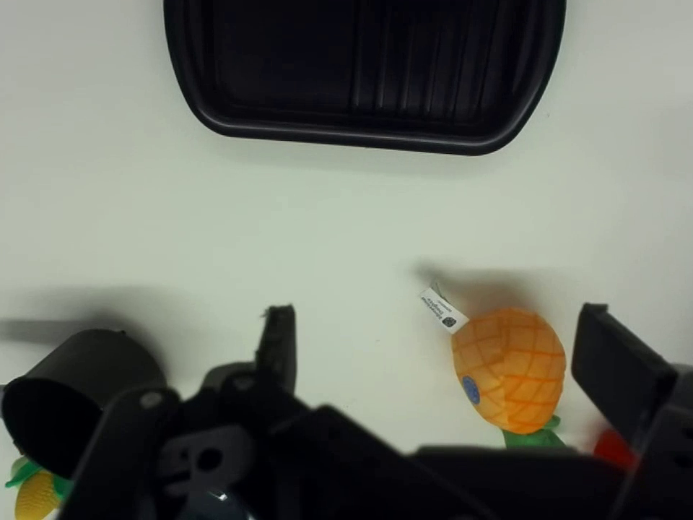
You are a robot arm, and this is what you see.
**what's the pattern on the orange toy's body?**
It has a criss-cross grid of lines, like pineapple skin.

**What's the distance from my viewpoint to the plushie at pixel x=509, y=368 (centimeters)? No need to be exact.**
38 cm.

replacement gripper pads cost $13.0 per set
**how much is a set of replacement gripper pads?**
$13.0 per set

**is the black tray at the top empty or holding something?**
looks empty

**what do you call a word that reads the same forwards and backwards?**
a palindrome

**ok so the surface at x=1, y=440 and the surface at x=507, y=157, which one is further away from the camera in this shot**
The surface at x=1, y=440.

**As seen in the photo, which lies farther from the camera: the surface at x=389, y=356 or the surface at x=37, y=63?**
The surface at x=389, y=356.

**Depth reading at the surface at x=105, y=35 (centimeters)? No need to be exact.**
38 cm.

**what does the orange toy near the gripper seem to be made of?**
It looks like soft stuffed fabric.

